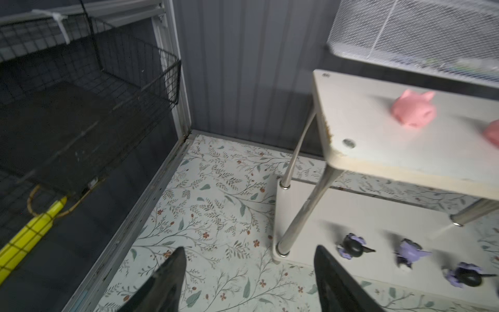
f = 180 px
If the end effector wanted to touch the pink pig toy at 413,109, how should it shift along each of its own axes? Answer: right 18.5 centimeters, up 4.3 centimeters and forward 13.2 centimeters
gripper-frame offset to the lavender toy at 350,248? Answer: right 20.1 centimeters, down 21.8 centimeters and forward 16.7 centimeters
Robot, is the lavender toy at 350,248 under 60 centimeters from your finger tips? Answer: yes
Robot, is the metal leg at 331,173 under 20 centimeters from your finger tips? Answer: yes
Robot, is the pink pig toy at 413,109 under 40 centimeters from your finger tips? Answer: yes
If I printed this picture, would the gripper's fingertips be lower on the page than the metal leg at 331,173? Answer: yes
